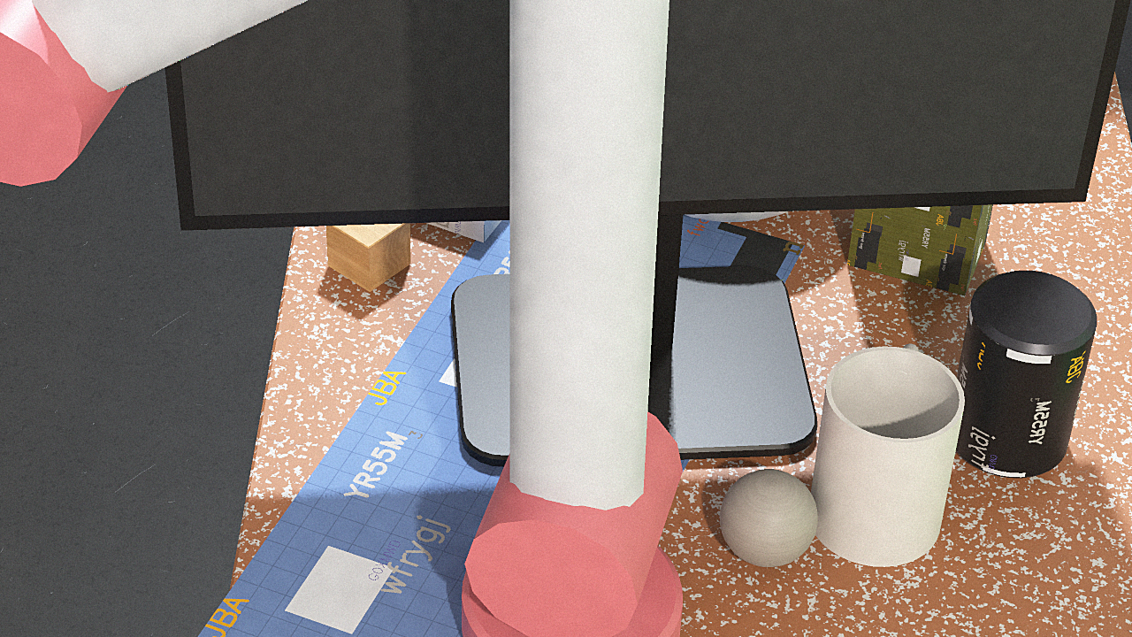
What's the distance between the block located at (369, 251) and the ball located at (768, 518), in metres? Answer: Straight line: 0.34 m.
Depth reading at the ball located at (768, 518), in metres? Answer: The depth is 1.38 m.
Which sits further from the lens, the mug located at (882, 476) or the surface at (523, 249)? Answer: The mug located at (882, 476), it's more distant.
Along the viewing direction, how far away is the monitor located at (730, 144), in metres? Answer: About 1.42 m.
